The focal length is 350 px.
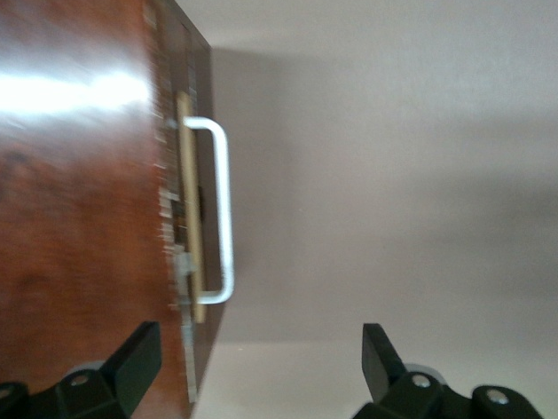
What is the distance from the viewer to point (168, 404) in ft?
0.92

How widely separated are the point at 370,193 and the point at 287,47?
8.35 inches

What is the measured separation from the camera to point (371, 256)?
475 mm

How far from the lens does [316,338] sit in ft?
1.65

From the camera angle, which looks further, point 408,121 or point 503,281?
point 503,281

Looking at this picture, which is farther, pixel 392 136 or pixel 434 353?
pixel 434 353

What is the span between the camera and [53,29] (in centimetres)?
22.0

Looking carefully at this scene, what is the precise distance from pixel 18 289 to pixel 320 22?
408 millimetres

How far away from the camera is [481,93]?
42.7cm

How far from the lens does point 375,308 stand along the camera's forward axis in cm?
49.1

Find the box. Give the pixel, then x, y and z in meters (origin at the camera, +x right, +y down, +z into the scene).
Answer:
(77,217), at (-0.144, 0.006, 0.246)

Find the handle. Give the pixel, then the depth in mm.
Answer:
(223, 209), 300 mm

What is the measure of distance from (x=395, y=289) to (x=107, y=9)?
45.1cm

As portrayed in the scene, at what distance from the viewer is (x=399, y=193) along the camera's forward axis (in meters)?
0.46

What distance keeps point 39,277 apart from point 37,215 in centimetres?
4.8

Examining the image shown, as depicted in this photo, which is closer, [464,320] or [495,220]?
[495,220]

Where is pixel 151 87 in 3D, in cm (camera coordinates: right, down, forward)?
(-8.4, -8.0, 22.6)

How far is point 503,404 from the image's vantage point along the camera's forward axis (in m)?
0.09

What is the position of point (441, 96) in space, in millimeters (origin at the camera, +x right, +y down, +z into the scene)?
(204, -142, 429)
